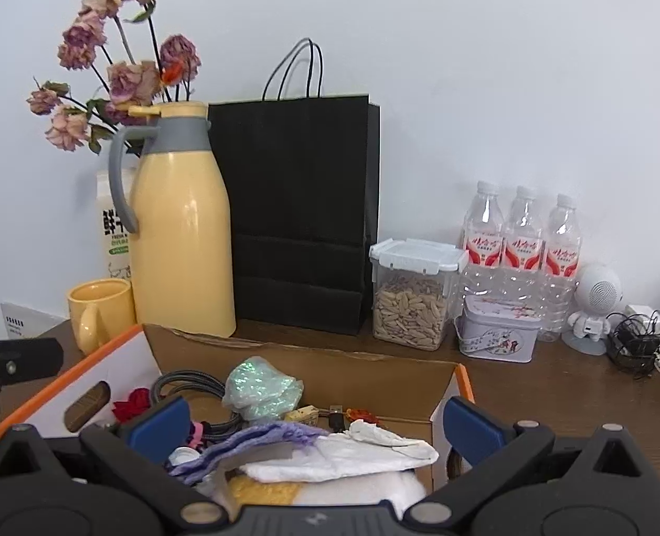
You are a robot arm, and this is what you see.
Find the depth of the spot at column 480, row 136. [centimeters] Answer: 54.6 centimetres.
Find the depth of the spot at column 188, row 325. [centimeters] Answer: 47.0 centimetres.
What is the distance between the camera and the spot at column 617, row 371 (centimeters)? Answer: 44.6 centimetres.
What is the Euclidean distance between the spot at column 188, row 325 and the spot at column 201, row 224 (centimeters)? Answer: 13.0 centimetres.
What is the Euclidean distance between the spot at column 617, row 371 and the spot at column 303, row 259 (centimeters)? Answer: 49.8 centimetres.
